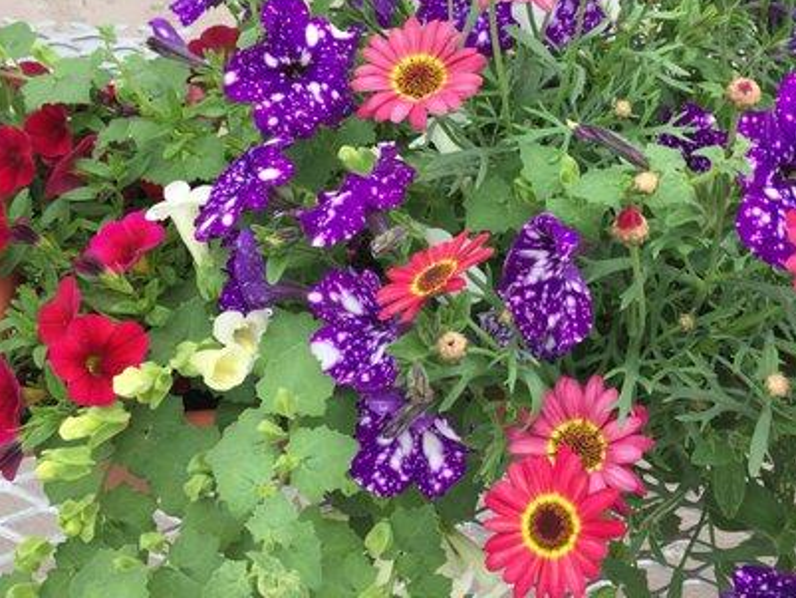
- estimated 3D distance, the white snapdragon flower at 183,215 to the purple petunia flower at 795,159: 23.9 cm
- nearer to lens (the white snapdragon flower at 183,215 / the yellow flower center at 550,525): the yellow flower center
- estimated depth of the green leaf at 243,463: 63.5 cm
- depth to the purple petunia flower at 795,159: 61.6 cm
- line length the serrated leaf at 292,368 to the yellow flower center at 550,525: 11.8 cm
